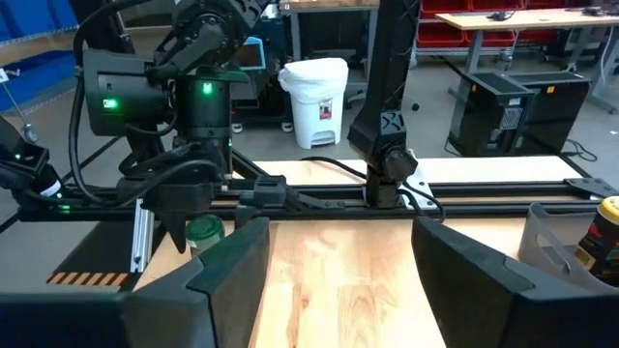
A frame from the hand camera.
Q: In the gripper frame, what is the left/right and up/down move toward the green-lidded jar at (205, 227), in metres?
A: Left: 0.135 m, down: 0.131 m.
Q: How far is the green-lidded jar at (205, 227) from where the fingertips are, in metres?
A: ~0.293 m.
